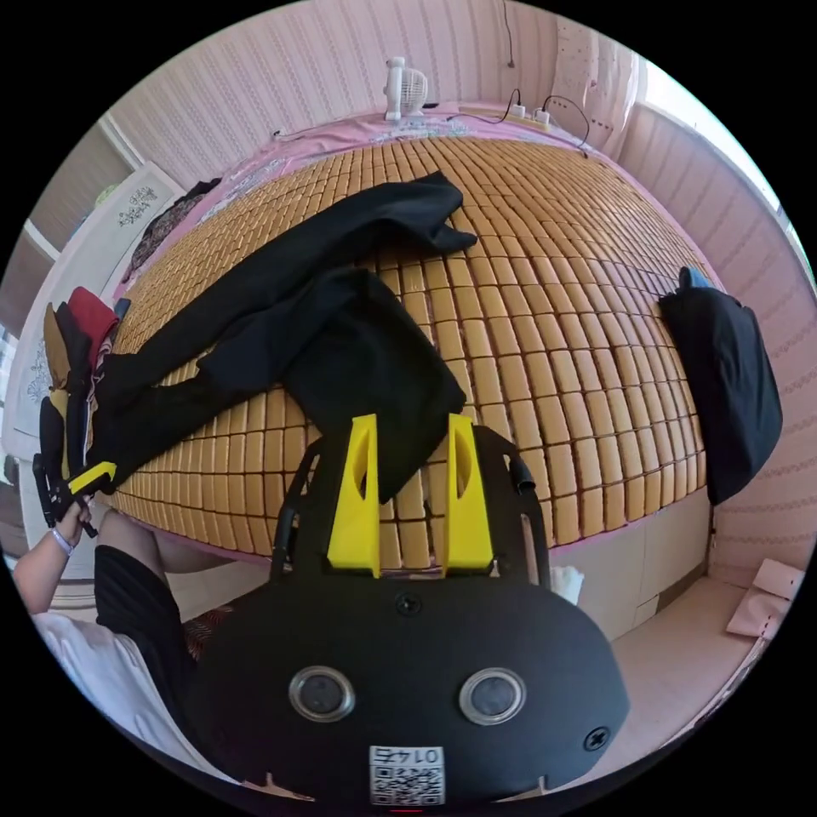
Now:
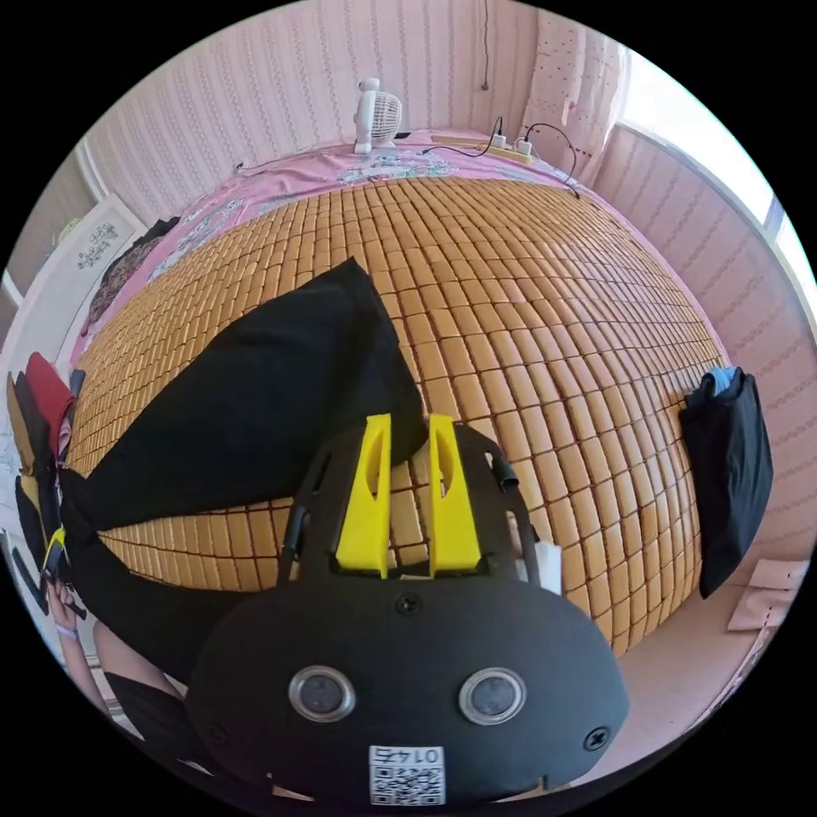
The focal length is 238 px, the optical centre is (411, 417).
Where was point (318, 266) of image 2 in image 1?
[351, 192]
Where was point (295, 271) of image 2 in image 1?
[333, 196]
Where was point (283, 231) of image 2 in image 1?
[323, 174]
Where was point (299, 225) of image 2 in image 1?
[337, 170]
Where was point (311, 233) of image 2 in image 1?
[346, 174]
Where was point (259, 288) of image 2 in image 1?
[304, 207]
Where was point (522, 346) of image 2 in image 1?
[498, 229]
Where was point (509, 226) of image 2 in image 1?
[507, 169]
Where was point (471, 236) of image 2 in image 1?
[472, 173]
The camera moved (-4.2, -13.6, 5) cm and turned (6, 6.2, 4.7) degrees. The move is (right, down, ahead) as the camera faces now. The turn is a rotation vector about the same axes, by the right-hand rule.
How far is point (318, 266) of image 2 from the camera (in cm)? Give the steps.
Same point in image 1: (351, 192)
Lens distortion: too large to triangulate
Estimated depth ≈ 24.8 cm
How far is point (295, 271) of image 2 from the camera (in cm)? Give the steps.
Same point in image 1: (333, 196)
Lens distortion: too large to triangulate
Estimated depth ≈ 24.8 cm
